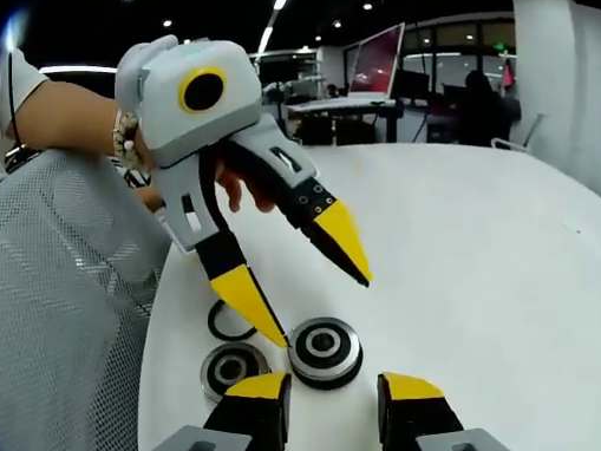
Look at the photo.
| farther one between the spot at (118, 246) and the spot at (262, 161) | spot at (118, 246) |
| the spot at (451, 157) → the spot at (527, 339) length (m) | 0.51 |
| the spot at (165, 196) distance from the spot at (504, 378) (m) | 0.24 |
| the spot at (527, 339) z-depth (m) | 0.11 |
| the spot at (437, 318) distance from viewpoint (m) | 0.15 |
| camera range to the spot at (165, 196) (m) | 0.13 |
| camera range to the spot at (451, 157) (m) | 0.51 |
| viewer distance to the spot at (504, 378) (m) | 0.10 |
